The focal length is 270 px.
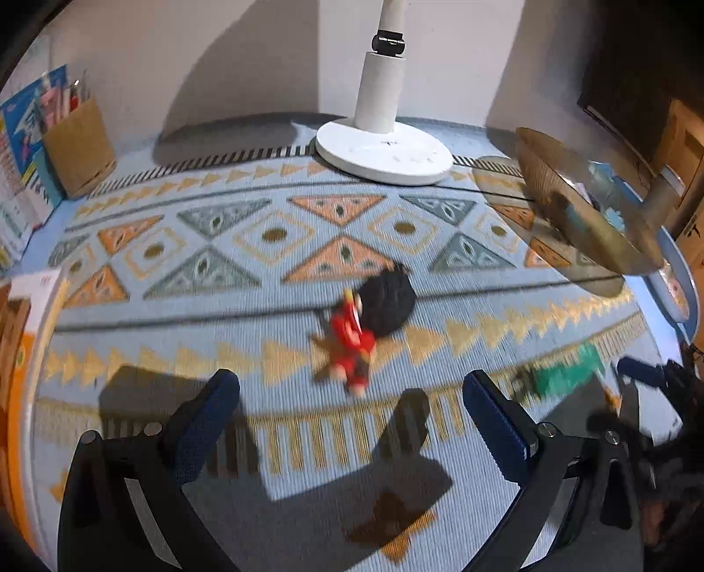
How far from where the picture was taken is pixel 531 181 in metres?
0.228

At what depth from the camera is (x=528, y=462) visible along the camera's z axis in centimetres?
5.4

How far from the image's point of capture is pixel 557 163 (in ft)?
0.970

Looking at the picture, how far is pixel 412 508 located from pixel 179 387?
13.4 centimetres

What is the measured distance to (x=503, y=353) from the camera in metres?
0.150

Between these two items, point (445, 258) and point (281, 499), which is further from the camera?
point (445, 258)

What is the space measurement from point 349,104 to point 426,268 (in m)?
0.282

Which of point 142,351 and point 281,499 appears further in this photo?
point 142,351

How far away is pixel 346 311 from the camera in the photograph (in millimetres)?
131

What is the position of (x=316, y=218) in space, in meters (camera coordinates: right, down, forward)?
(-0.025, -0.058, 0.201)

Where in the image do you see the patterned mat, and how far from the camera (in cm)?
(273,229), 19.0 cm

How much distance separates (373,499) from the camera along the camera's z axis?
0.099 m

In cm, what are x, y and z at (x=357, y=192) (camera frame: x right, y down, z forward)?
(0.7, -9.0, 22.7)

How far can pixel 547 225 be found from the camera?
25.0cm

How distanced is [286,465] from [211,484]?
40 millimetres

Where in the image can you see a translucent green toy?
(566, 374)

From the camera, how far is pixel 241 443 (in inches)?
4.24

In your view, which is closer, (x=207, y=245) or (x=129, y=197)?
(x=207, y=245)

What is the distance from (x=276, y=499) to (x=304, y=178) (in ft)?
0.800
